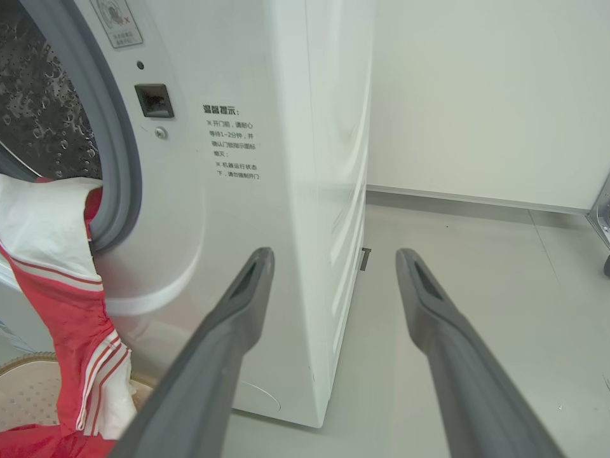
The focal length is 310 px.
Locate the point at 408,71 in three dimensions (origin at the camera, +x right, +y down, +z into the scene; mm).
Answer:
(232, -355, 710)

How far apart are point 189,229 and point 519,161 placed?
800 mm

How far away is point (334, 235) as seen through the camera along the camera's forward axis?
0.37 meters

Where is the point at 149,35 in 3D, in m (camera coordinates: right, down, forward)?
(-0.093, -0.115, 0.195)

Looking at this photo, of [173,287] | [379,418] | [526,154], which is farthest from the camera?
[526,154]

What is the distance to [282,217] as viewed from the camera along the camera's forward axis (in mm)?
224

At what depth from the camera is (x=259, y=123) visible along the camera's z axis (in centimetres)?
18.9

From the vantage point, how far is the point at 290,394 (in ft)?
1.27

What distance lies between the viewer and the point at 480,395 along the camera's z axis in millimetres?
59

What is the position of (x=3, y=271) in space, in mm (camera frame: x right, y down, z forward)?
(-396, 56, 409)

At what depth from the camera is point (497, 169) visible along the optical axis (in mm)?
769

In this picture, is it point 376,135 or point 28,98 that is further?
point 376,135

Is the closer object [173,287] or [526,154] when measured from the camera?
[173,287]

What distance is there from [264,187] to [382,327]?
0.49 meters

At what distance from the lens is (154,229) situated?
296 mm

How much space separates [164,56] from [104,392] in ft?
1.29

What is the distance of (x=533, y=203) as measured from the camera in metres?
0.79

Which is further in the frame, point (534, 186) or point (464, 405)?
point (534, 186)

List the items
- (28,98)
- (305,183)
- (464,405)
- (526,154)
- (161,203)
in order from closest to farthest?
(464,405) → (305,183) → (161,203) → (28,98) → (526,154)

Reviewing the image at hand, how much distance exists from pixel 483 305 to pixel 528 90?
0.48m

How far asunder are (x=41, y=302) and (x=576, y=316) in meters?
0.88

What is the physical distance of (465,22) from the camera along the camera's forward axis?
632 millimetres

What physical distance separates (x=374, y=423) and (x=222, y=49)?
51.6 cm
